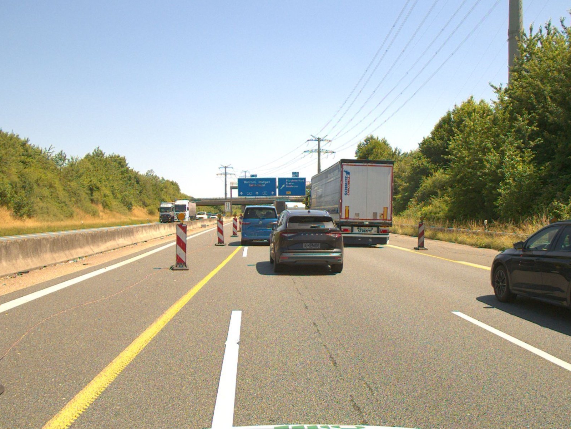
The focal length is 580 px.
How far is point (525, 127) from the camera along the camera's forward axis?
35.7 m

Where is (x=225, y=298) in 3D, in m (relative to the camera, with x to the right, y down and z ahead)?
(-1.08, 1.44, 10.41)

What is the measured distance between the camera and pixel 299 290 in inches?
458

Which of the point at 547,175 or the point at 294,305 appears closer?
the point at 294,305

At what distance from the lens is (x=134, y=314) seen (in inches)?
342

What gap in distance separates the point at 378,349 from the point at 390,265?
446 inches

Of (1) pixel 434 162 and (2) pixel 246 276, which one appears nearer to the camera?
(2) pixel 246 276

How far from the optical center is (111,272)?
14786 mm

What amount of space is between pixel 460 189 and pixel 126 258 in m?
30.4

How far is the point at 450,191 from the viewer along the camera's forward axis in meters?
44.6

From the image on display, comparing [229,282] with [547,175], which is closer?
[229,282]

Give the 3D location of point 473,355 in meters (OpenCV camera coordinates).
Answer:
(2.10, 1.49, 6.44)

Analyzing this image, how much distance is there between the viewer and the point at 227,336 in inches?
285

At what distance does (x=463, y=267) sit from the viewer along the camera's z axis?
1744 cm

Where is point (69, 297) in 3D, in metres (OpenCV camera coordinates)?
(-3.82, 1.40, 10.22)

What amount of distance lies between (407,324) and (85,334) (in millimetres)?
4358

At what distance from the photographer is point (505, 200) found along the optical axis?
3258 centimetres

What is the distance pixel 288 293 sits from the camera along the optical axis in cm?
1113

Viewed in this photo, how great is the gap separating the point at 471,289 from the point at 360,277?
2865mm

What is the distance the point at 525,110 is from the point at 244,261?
24775 millimetres

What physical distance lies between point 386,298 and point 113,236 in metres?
16.8

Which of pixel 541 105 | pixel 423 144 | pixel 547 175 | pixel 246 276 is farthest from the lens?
pixel 423 144

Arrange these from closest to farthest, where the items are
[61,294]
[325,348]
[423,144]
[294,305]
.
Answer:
[325,348] → [294,305] → [61,294] → [423,144]
